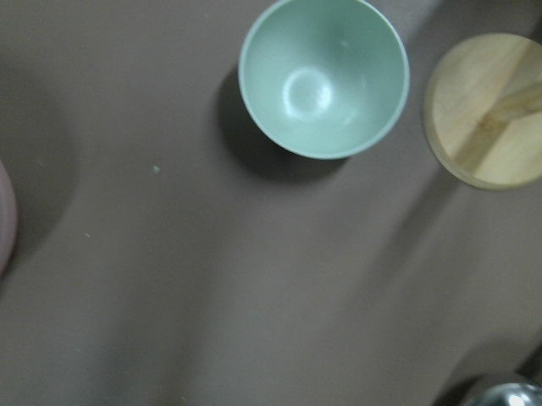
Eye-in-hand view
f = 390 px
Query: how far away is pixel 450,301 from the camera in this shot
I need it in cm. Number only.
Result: 37
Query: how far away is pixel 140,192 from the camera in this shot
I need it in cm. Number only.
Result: 35
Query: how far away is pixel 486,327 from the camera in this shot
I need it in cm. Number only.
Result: 37
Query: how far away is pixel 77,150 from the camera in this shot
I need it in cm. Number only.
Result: 34
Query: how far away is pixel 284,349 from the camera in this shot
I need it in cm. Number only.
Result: 36
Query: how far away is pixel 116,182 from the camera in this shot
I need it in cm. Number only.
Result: 35
